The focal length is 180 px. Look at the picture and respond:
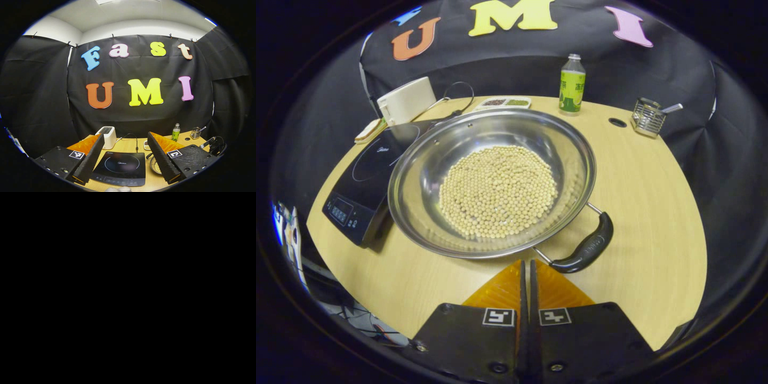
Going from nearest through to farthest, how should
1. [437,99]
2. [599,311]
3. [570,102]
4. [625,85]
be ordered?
[599,311] → [570,102] → [625,85] → [437,99]

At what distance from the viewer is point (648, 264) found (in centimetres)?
15.7

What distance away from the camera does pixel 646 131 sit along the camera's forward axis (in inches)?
12.93

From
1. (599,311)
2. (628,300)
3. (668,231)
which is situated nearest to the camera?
(599,311)

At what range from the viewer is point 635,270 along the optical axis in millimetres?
157

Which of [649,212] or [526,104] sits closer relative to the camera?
[649,212]

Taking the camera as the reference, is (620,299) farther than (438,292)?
No

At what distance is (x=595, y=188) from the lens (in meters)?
0.250

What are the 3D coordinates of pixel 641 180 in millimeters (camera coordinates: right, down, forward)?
(237, -26, 250)

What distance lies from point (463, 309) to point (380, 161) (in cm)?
35.5

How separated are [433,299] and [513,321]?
174 mm

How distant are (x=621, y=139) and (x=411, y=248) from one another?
1.617 ft

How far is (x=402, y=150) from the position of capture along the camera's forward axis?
0.950 ft

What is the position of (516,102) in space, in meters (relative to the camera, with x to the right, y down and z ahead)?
(0.009, -0.320, 0.475)

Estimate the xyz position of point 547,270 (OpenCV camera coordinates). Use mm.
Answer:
(27, 70, 121)

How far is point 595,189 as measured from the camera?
249 mm

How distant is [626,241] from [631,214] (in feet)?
0.173

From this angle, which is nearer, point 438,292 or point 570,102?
point 438,292

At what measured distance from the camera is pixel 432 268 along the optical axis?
194mm

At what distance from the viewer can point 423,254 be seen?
0.207 m

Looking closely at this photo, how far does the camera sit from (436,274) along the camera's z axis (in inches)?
7.40

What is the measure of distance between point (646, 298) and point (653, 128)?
0.451 m

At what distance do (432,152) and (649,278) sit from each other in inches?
15.01
